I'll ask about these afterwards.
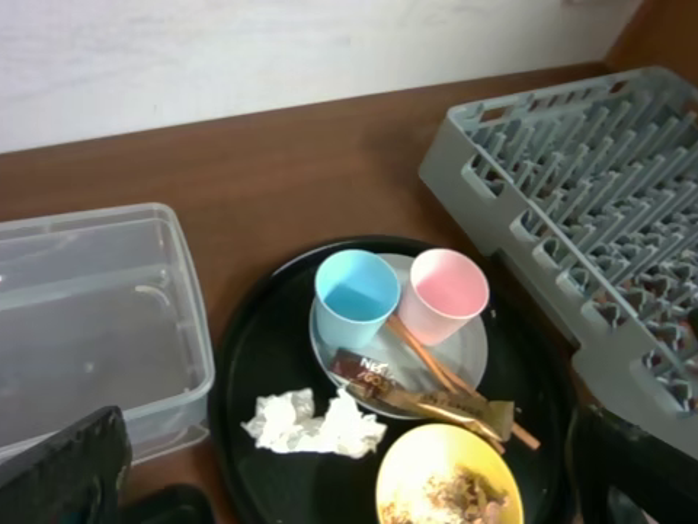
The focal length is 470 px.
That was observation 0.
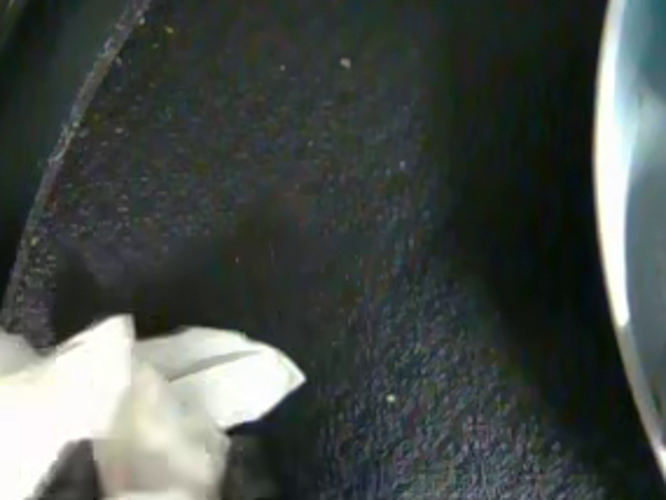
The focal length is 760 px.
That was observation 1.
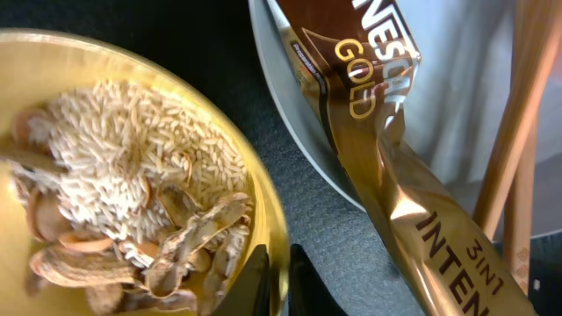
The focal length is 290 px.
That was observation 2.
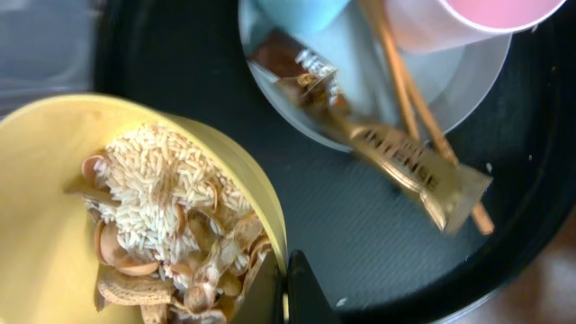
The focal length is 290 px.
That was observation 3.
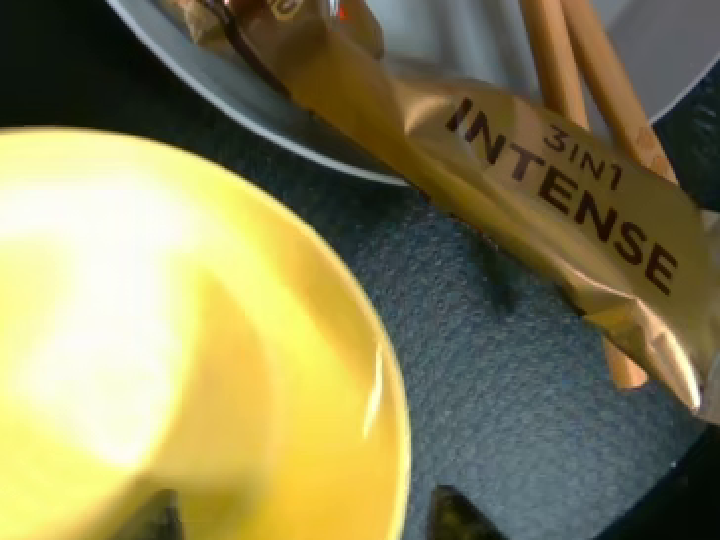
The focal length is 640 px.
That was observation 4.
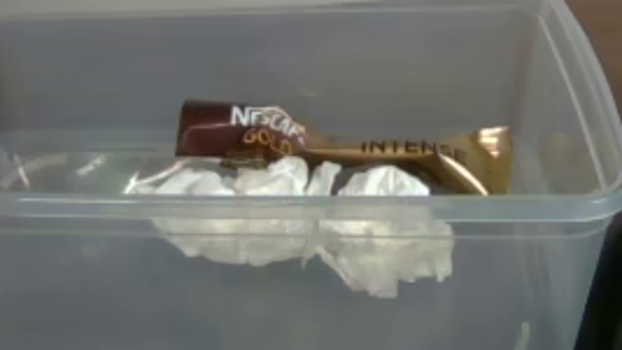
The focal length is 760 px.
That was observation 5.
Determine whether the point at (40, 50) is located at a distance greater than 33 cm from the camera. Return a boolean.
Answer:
true
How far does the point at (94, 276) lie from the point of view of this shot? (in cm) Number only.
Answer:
26.2
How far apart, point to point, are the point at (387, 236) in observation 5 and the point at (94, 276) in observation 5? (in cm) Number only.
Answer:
10.2
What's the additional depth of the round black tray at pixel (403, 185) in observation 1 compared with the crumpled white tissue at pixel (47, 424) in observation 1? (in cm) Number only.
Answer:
2.2
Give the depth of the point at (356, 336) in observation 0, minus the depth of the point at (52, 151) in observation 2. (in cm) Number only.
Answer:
33.0
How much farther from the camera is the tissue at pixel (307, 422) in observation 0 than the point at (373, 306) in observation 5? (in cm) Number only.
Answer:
13.4
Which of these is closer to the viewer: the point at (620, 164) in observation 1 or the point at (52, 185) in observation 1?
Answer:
point at (620, 164) in observation 1
